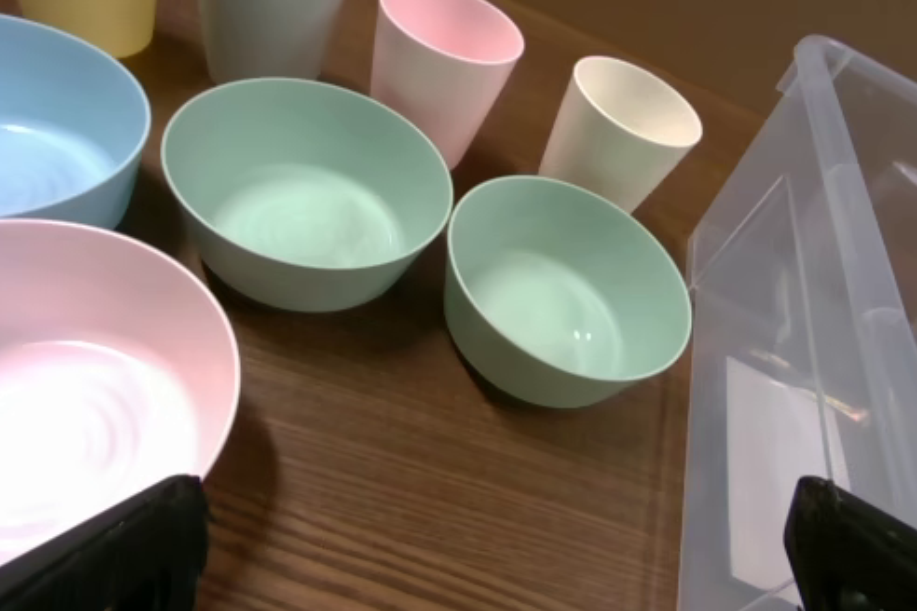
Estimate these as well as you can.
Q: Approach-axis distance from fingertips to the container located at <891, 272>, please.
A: 10.0 cm
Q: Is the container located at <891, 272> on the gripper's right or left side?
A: right
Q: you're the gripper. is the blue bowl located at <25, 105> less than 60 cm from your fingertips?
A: yes
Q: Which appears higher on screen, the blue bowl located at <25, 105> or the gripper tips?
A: the blue bowl located at <25, 105>
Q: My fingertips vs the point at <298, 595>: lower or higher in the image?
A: higher
